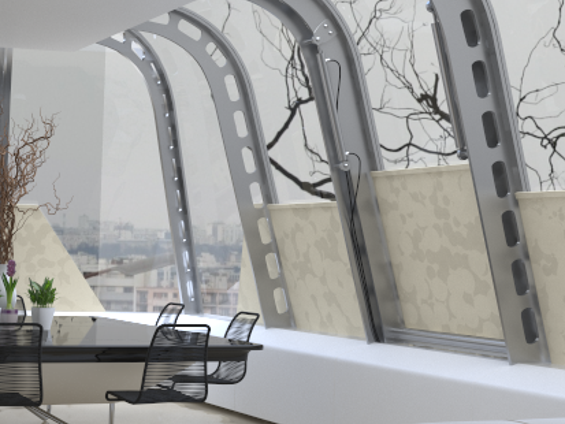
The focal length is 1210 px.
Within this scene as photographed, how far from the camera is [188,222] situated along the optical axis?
37.6 feet

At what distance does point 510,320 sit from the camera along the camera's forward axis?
720 cm

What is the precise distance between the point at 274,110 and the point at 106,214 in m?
2.53

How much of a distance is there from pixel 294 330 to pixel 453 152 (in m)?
2.54

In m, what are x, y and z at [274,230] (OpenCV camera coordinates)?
(-0.07, 0.15, 9.89)

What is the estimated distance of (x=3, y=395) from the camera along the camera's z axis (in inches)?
270

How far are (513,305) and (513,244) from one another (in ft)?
1.23

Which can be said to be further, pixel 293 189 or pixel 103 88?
pixel 103 88

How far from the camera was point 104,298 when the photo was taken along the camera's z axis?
11.5 meters

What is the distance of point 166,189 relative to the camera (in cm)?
1115

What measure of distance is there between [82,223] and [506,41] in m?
5.41

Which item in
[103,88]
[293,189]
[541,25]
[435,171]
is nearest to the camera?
[541,25]

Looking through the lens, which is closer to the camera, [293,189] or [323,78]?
[323,78]

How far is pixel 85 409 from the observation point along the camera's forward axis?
987 cm

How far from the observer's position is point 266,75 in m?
9.53

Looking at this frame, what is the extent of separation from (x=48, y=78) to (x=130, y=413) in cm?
317

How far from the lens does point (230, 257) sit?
10.9 meters

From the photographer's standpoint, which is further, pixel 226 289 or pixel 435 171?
pixel 226 289

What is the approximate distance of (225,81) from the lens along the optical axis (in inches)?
399

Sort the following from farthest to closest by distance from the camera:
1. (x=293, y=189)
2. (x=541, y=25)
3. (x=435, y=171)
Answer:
(x=293, y=189), (x=435, y=171), (x=541, y=25)

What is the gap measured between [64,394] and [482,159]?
116 inches

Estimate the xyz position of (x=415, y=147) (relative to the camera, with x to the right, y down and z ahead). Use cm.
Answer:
(87, -42, 805)

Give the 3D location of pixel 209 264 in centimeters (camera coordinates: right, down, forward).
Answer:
(-68, 49, 1130)
